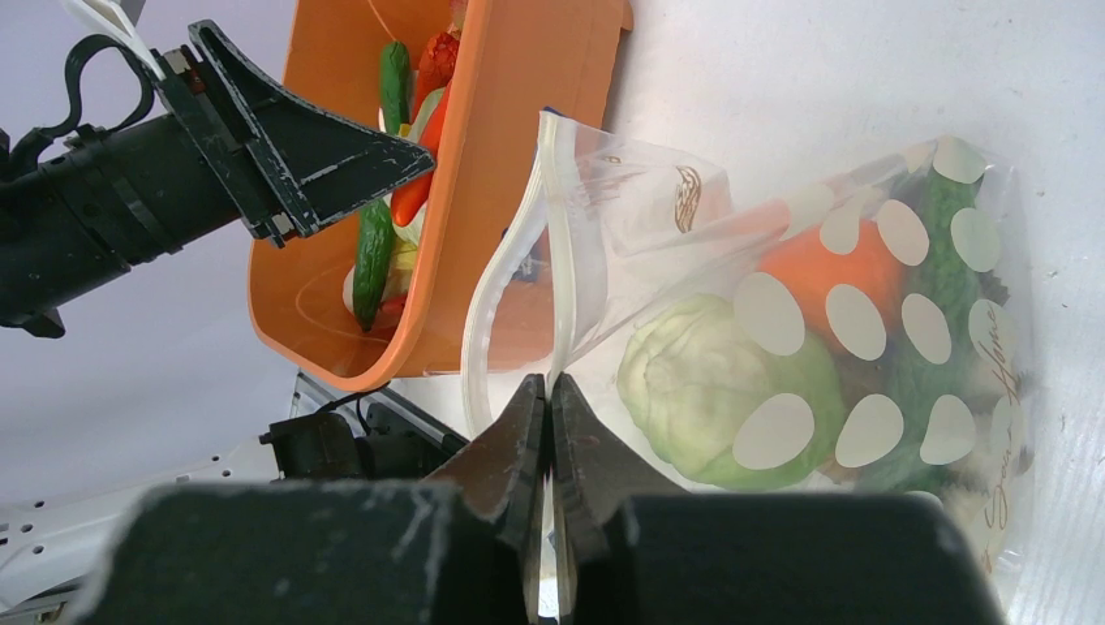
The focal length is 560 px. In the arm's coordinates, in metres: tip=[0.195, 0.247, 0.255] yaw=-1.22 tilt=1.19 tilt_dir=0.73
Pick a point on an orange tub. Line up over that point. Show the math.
Orange tub: pixel (538, 44)
Where the gripper would land: (837, 397)
Gap right in the image ≈ -0.125 m
Gap up in the image ≈ 0.223 m
Image right, in the arm's axes = (cos(yaw), sin(yaw)) = (cos(-1.22), sin(-1.22)) = (0.344, -0.939)
Image up, in the arm's axes = (-sin(yaw), cos(yaw)) = (0.939, 0.344)
Move = gap right · image right + gap up · image up = -0.125 · (0.344, -0.939) + 0.223 · (0.939, 0.344) = (0.166, 0.194) m
Goal = tip + move = (0.195, 0.247) + (0.166, 0.194) = (0.361, 0.441) m
Distance to move = √(0.166² + 0.194²) = 0.255 m
Lined up to begin with (within 0.02 m)? 0.255 ≥ 0.02, so no
